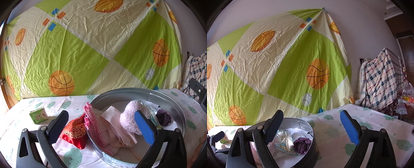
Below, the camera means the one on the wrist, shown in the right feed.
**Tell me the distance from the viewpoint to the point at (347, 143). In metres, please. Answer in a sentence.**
From where the picture was taken, the point at (347, 143) is about 0.179 m away.

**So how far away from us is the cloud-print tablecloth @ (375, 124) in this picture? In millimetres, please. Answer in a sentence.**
In this image, the depth of the cloud-print tablecloth @ (375, 124) is roughly 205 mm.

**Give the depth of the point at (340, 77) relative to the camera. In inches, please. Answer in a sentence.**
Relative to the camera, the point at (340, 77) sits at a depth of 17.0 in.

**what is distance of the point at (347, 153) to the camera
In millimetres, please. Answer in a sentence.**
The camera is separated from the point at (347, 153) by 142 mm.

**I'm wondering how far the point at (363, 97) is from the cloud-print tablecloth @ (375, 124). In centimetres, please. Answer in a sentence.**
From the cloud-print tablecloth @ (375, 124) to the point at (363, 97) it is 28.9 cm.

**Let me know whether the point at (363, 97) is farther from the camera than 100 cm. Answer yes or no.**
no

